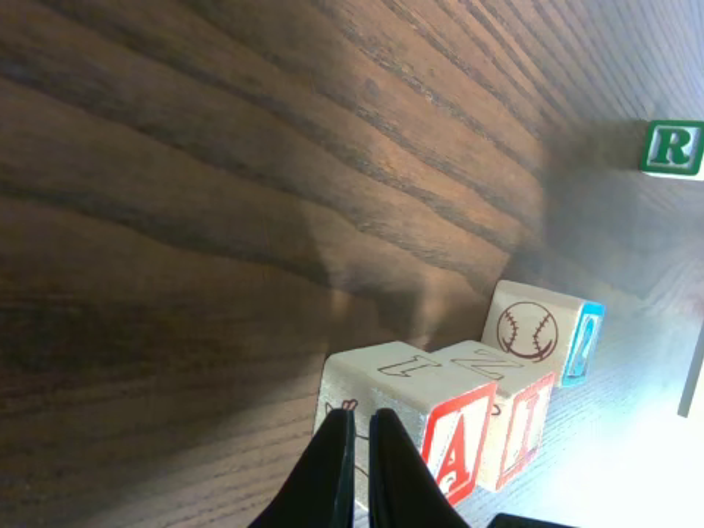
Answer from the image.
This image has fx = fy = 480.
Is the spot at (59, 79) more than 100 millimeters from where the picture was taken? No
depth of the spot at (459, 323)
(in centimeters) Approximately 15.7 centimeters
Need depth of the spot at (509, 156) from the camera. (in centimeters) Approximately 15.6 centimeters
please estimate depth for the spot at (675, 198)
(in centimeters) Approximately 37.3 centimeters
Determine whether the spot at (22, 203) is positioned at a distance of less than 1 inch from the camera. No
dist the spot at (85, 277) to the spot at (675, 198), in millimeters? Approximately 428 millimeters
